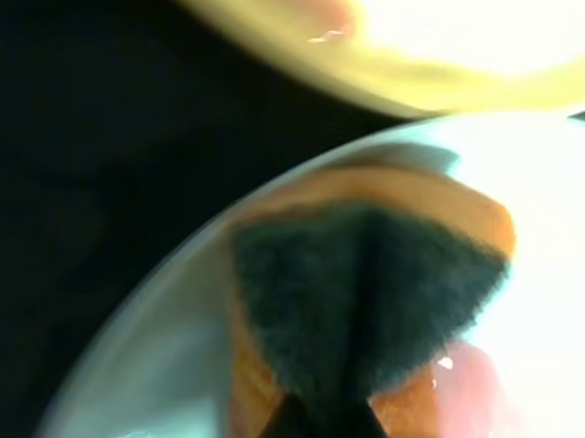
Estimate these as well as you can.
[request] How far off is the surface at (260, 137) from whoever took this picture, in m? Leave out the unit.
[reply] 0.10
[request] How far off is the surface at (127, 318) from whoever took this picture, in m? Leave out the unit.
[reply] 0.10
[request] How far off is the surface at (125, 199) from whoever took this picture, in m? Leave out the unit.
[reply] 0.10
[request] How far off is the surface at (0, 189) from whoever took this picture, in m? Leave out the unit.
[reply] 0.09
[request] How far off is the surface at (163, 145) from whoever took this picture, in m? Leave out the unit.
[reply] 0.10
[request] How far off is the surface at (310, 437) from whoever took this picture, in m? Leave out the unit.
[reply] 0.08
